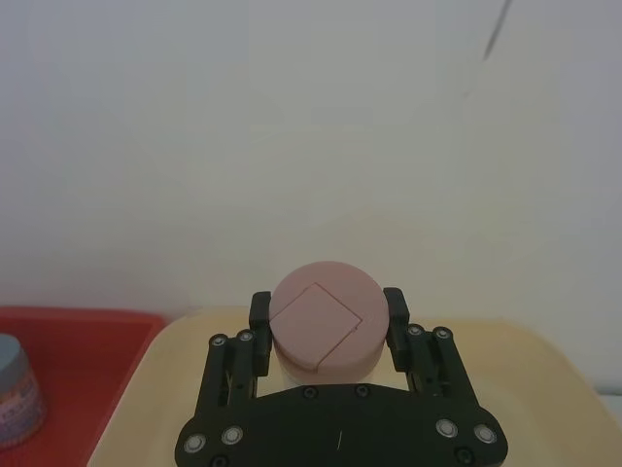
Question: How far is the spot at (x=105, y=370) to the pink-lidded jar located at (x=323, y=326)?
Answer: I'd say 30.7 centimetres.

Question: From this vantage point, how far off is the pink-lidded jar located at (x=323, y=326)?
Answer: I'd say 15.6 centimetres.

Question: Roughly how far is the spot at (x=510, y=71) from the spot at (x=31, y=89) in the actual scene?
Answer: My estimate is 32.2 centimetres.

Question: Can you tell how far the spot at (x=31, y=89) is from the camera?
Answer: 26.0 centimetres from the camera.

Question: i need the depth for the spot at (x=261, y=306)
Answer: Around 16.5 centimetres.

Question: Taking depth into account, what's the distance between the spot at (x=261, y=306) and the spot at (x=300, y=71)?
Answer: I get 16.1 centimetres.

